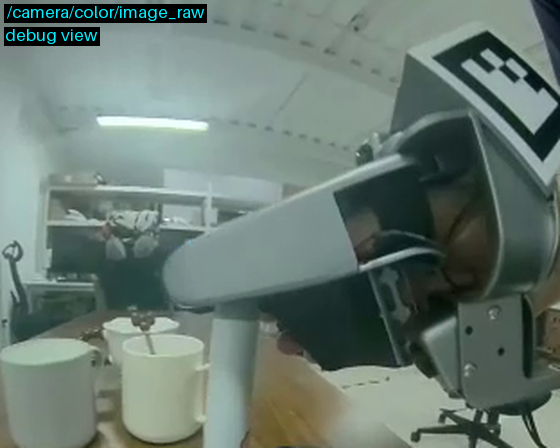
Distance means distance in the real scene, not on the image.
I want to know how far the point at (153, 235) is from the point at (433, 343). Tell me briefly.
Just about 1.61m.
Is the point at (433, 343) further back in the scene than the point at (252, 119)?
No.
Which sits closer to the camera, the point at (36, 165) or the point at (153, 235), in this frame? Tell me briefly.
Pretty sure it's the point at (153, 235).
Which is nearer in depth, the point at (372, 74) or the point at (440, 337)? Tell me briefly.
The nearer one is the point at (440, 337).
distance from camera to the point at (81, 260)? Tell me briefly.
2.61m, roughly.
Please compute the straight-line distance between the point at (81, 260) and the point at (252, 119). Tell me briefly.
It's about 2.86m.
